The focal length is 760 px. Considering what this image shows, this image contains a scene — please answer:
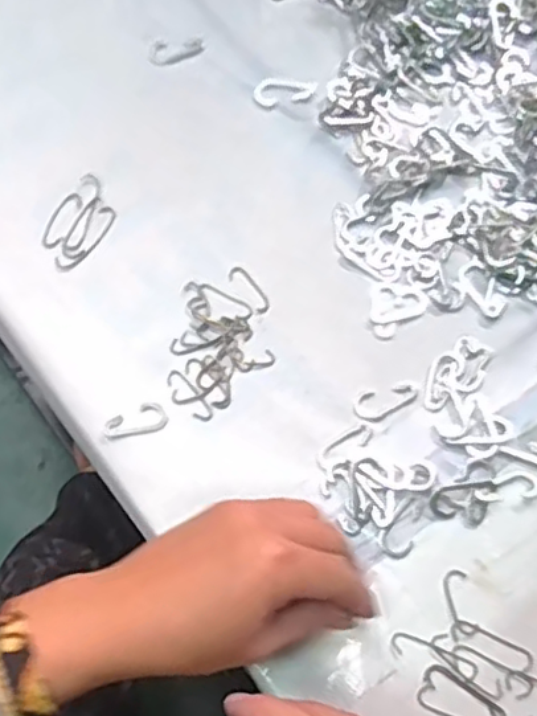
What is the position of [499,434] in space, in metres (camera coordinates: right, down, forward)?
(0.127, 0.045, 0.436)

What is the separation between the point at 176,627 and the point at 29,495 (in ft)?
3.355

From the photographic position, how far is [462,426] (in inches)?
17.33

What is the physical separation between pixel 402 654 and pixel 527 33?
0.421m

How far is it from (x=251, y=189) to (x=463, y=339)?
162 millimetres

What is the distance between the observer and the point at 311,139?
20.60 inches

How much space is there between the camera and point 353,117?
1.745ft

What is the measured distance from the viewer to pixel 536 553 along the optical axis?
1.355 ft

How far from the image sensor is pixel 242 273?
0.480 m

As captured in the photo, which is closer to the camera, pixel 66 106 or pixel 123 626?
pixel 123 626

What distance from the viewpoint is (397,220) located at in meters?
0.497

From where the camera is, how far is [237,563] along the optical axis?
0.978 feet

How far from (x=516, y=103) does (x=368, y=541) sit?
1.018 ft

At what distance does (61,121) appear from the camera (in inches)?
20.44

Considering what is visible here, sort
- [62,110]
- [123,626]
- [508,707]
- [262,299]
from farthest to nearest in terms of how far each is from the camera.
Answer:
[62,110] > [262,299] > [508,707] > [123,626]

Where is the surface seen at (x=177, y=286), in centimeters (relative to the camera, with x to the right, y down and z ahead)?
(-5.6, -4.1, 47.1)

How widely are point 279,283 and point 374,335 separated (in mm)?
66

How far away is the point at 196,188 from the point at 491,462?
9.69 inches

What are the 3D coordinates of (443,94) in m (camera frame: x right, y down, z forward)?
(0.112, -0.168, 0.548)

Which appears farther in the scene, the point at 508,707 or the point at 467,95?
the point at 467,95

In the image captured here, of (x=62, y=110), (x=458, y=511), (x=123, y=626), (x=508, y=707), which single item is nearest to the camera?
(x=123, y=626)

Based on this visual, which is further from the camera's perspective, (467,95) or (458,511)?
(467,95)

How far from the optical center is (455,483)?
0.423 m
